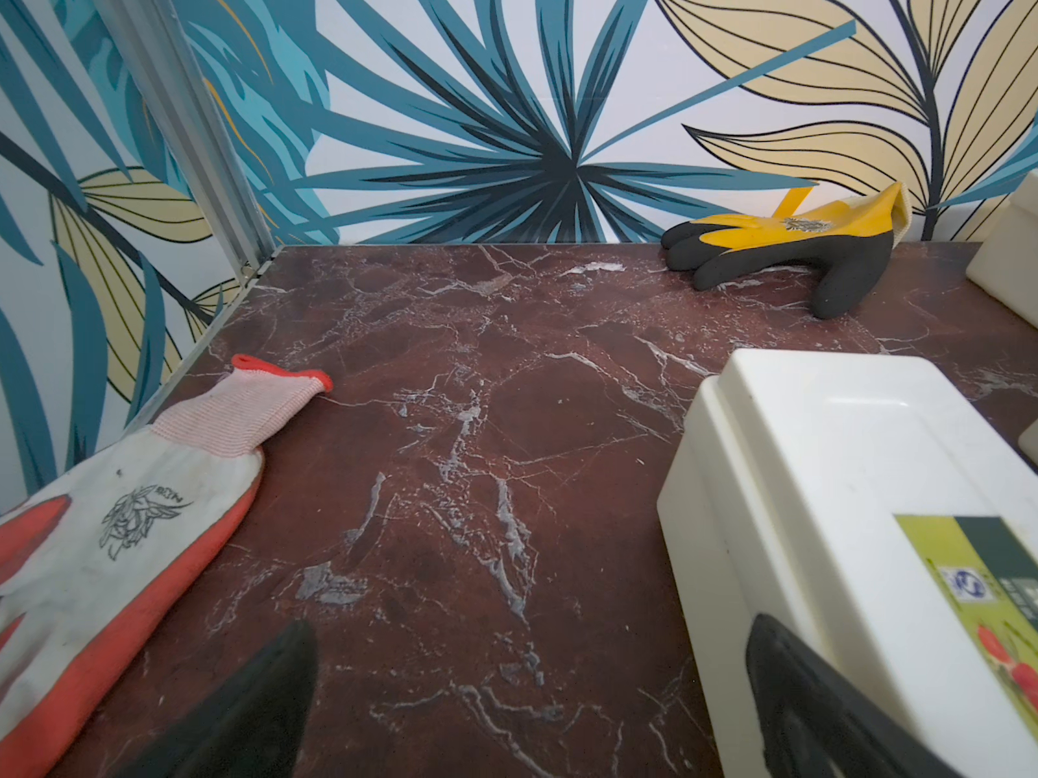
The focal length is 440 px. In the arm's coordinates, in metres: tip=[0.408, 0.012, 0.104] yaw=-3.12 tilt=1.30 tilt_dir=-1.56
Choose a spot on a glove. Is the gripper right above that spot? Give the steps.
Glove: pixel (844, 236)
Spot straight below the gripper: (525, 738)
Gap right in the image ~ 0.242 m
Gap up in the image ~ 0.281 m
Image right, in the arm's axes = (cos(yaw), sin(yaw)) = (cos(-3.12), sin(-3.12)) = (-1.000, -0.022)
Image up, in the arm's axes = (-sin(yaw), cos(yaw)) = (0.022, -1.000)
Move = gap right * image right + gap up * image up = 0.242 * (-1.000, -0.022) + 0.281 * (0.022, -1.000) = (-0.236, -0.286) m
New position = tip + move = (0.408, 0.012) + (-0.236, -0.286) = (0.172, -0.274) m
Distance to move = sqrt((-0.236)**2 + (-0.286)**2) = 0.371 m
Lined up (within 0.02 m)? 0.371 >= 0.02, so no
